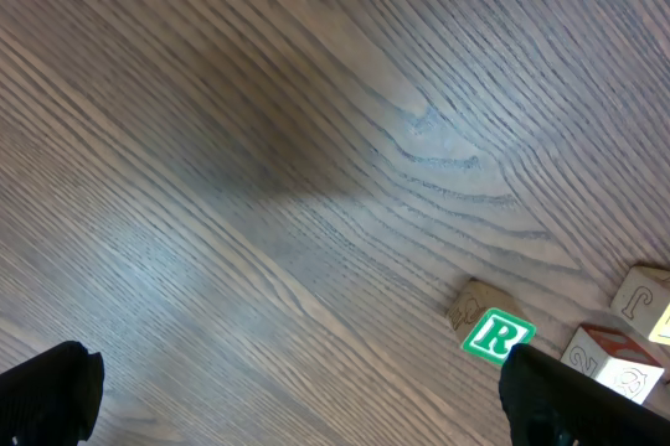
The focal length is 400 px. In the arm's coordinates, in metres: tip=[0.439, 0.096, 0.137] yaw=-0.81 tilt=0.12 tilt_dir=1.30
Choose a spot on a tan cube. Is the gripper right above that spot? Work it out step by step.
Tan cube: pixel (648, 301)
Spot straight below the gripper: (300, 197)
Offset right in the picture: about 0.186 m
Offset up in the picture: about -0.044 m
Picture right, in the arm's axes = (cos(yaw), sin(yaw)) = (cos(-0.81), sin(-0.81)) = (0.689, -0.724)
Picture up, in the arm's axes = (-sin(yaw), cos(yaw)) = (0.724, 0.689)
Move = offset right * picture right + offset up * picture up = 0.186 * (0.689, -0.724) + (-0.044) * (0.724, 0.689) = (0.096, -0.165) m
New position = tip + move = (0.439, 0.096) + (0.096, -0.165) = (0.535, -0.069) m
Distance to move = sqrt(0.096^2 + (-0.165)^2) = 0.191 m
Lined up (within 0.02 m)? 0.191 >= 0.02, so no
